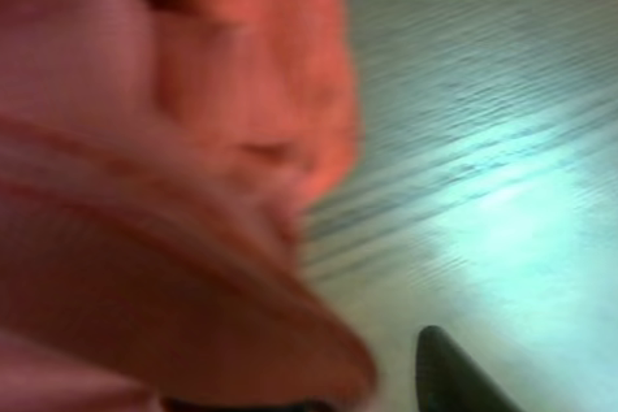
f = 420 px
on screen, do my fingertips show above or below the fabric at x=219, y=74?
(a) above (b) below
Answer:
b
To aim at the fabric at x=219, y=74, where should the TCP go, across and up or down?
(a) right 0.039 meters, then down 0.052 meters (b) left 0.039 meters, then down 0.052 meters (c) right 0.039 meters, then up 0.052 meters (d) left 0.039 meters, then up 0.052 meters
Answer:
d
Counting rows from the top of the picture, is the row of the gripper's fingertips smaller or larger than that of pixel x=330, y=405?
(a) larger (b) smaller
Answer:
b
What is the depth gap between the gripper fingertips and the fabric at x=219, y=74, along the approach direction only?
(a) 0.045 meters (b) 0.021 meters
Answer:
a
